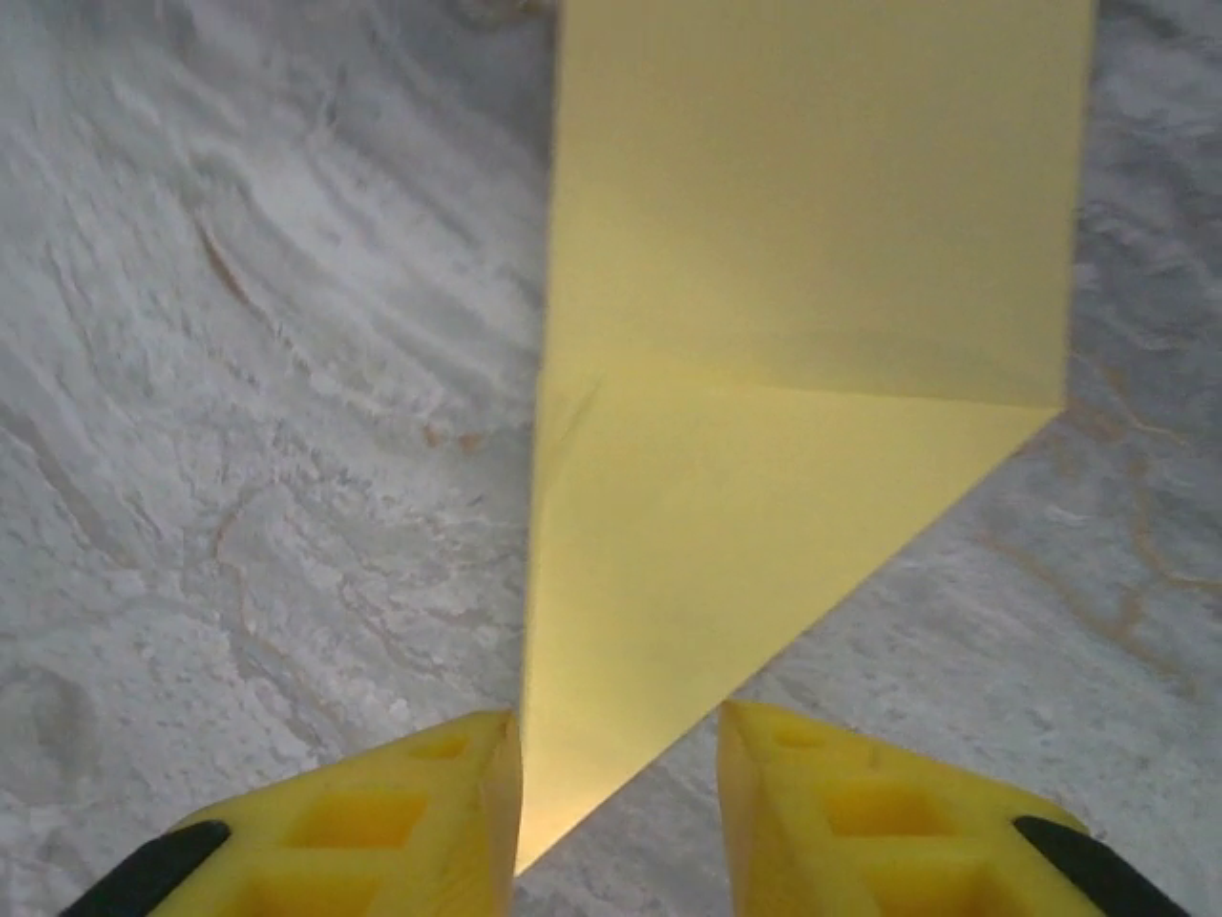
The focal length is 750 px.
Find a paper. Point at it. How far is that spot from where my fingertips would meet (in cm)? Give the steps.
Where the fingertips would meet: at (622, 741), depth ~ 9.3 cm
Paper: at (812, 199), depth ~ 13.2 cm
Ahead = object depth - fingertip depth = 13.2 - 9.3 = 3.9 cm
Right of the fingertips ~ 3.4 cm
Down from the fingertips ~ -8.2 cm
Distance = sqrt(ahead**2 + right**2 + down**2) = sqrt(3.9**2 + 3.4**2 + (-8.2)**2) = 9.7 cm
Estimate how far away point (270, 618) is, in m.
0.153
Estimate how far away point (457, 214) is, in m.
0.151
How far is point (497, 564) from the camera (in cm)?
14.9
